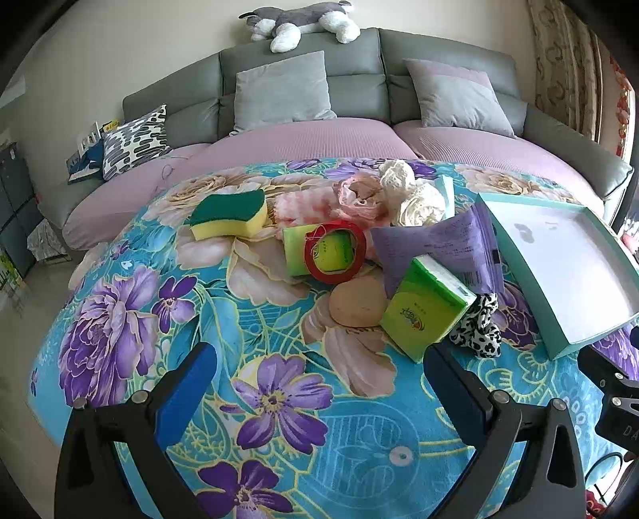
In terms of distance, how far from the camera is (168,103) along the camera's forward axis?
91.0 cm

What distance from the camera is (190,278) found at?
25.2 cm

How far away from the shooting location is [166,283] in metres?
0.250

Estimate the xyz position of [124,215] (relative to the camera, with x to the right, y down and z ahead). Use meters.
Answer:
(-0.673, -0.205, 0.634)

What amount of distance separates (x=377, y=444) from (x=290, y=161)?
1.652 feet

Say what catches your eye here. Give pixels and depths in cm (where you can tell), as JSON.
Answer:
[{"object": "grey sofa", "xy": [359, 88], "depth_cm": 80.7}, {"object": "yellow-green sponge", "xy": [229, 213], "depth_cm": 28.3}, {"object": "plush dog", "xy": [300, 20]}, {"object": "purple packet", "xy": [443, 239], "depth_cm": 15.1}, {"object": "green tissue pack", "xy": [425, 311], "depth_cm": 14.7}, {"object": "pink cloth", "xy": [355, 196], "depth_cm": 23.0}]

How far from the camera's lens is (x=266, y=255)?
271 millimetres

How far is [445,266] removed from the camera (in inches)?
6.02

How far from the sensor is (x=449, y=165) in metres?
0.414

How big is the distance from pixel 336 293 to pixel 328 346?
48 mm

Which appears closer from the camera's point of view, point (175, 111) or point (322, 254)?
point (322, 254)

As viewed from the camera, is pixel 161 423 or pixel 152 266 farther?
pixel 152 266

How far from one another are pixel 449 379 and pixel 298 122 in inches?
35.15

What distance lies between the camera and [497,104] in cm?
60.8

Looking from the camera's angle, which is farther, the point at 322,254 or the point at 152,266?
the point at 152,266

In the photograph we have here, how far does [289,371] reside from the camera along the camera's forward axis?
6.73 inches

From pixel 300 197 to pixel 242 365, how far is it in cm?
22.8

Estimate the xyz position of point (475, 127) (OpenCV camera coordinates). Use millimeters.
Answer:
(576, -541, 645)
